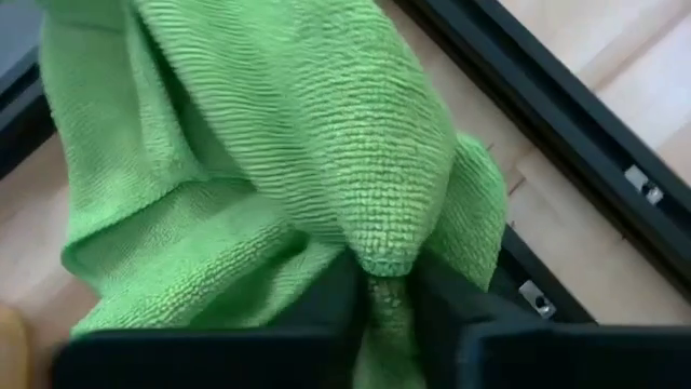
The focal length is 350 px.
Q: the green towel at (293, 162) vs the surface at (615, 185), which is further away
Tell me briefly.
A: The surface at (615, 185) lies farther out.
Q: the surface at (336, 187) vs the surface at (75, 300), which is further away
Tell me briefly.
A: The surface at (75, 300) lies farther out.
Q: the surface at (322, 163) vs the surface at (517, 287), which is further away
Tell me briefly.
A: The surface at (517, 287) lies farther out.
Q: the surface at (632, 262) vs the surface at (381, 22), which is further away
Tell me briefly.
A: The surface at (632, 262) lies farther out.
